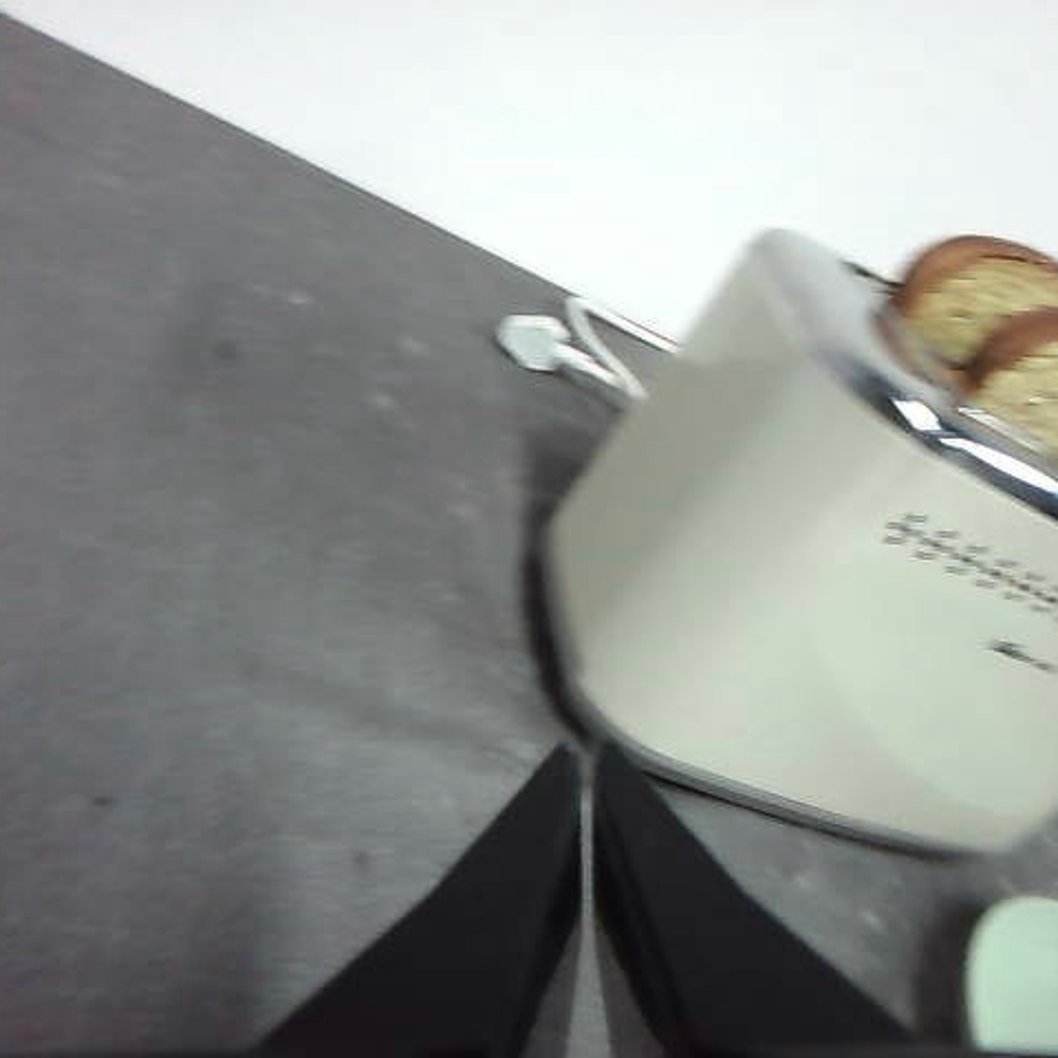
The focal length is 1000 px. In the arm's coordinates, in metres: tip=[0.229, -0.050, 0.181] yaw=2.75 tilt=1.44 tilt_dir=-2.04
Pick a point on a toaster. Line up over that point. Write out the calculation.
Toaster: pixel (847, 611)
Going straight down, the gripper lands: below the image
Offset right in the image ~ 0.123 m
Offset up in the image ~ 0.186 m
Image right, in the arm's axes = (cos(yaw), sin(yaw)) = (cos(2.75), sin(2.75)) = (-0.924, 0.382)
Image up, in the arm's axes = (-sin(yaw), cos(yaw)) = (-0.382, -0.924)
Move = offset right * image right + offset up * image up = 0.123 * (-0.924, 0.382) + 0.186 * (-0.382, -0.924) = (-0.185, -0.125) m
New position = tip + move = (0.229, -0.050) + (-0.185, -0.125) = (0.044, -0.175) m
Distance to move = sqrt((-0.185)**2 + (-0.125)**2) = 0.223 m
Lined up to begin with (within 0.02 m)? 0.223 >= 0.02, so no
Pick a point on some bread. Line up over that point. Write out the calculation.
Bread: pixel (970, 281)
Going straight down, the gripper lands: below the image
Offset right in the image ~ 0.136 m
Offset up in the image ~ 0.287 m
Image right, in the arm's axes = (cos(yaw), sin(yaw)) = (cos(2.75), sin(2.75)) = (-0.924, 0.382)
Image up, in the arm's axes = (-sin(yaw), cos(yaw)) = (-0.382, -0.924)
Move = offset right * image right + offset up * image up = 0.136 * (-0.924, 0.382) + 0.287 * (-0.382, -0.924) = (-0.235, -0.213) m
New position = tip + move = (0.229, -0.050) + (-0.235, -0.213) = (-0.006, -0.263) m
Distance to move = sqrt((-0.235)**2 + (-0.213)**2) = 0.317 m
Lined up to begin with (within 0.02 m)? 0.317 >= 0.02, so no
